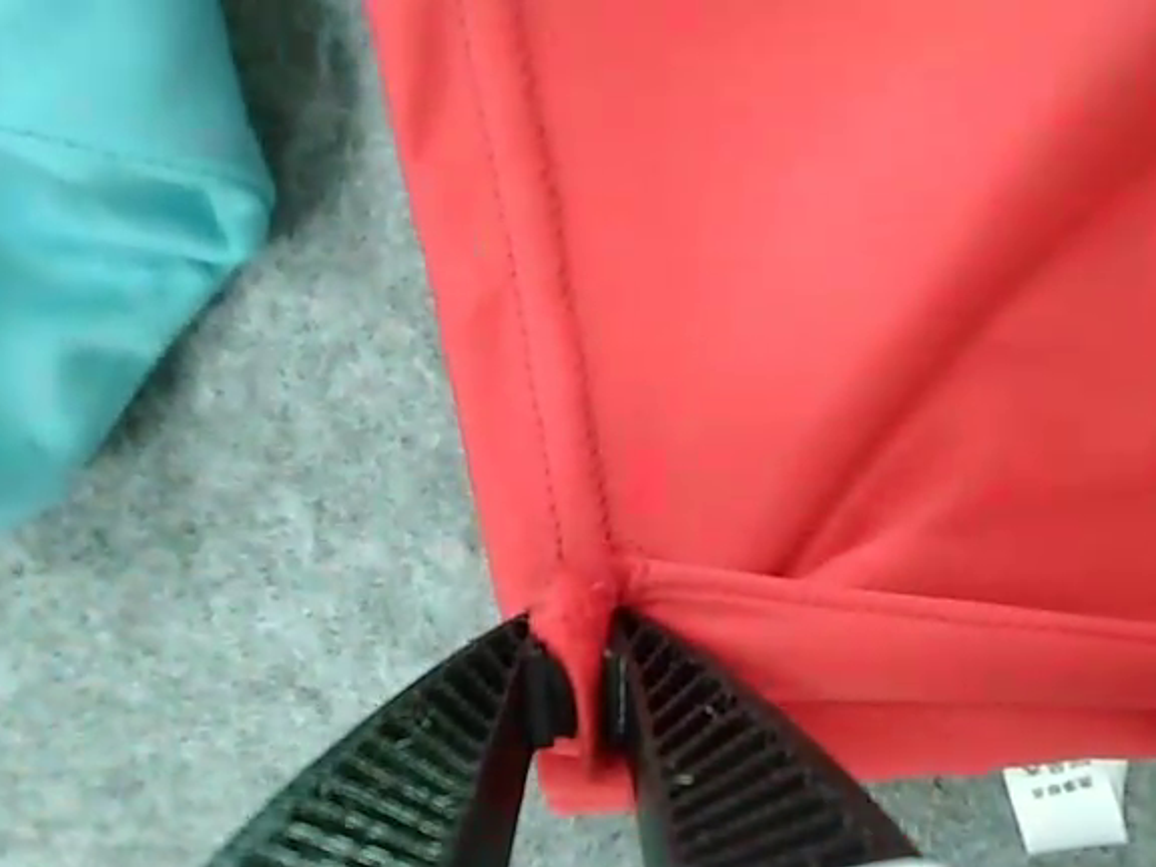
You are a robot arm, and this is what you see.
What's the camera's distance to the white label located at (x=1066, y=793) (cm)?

13 centimetres, roughly.

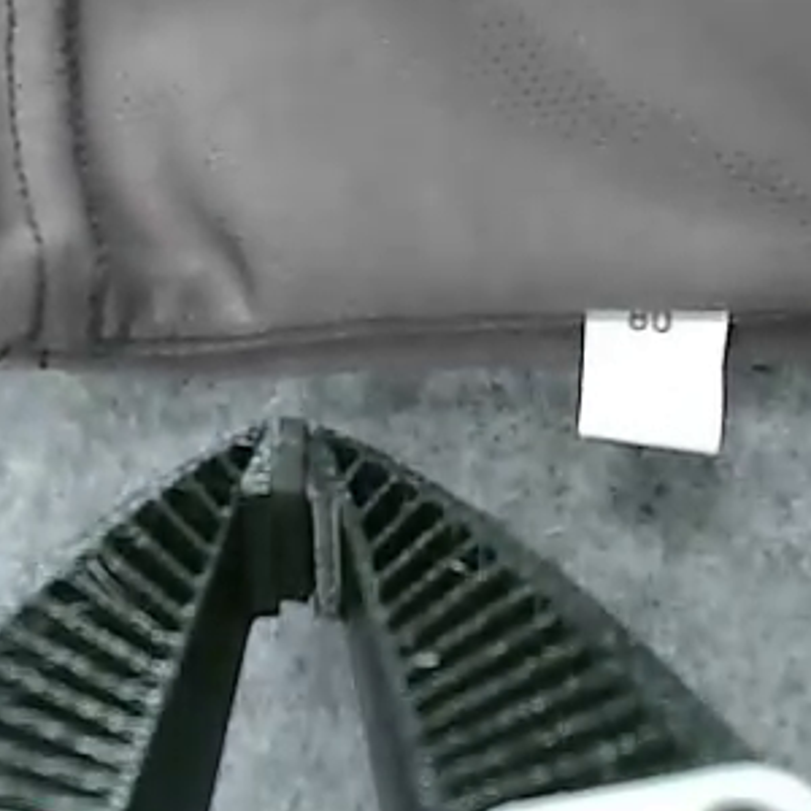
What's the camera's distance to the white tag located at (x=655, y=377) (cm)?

13 centimetres, roughly.

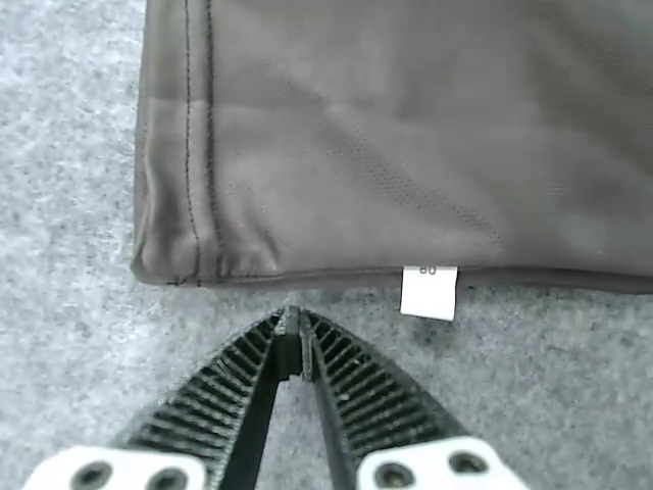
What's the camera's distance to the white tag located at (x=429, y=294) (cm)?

13 centimetres, roughly.

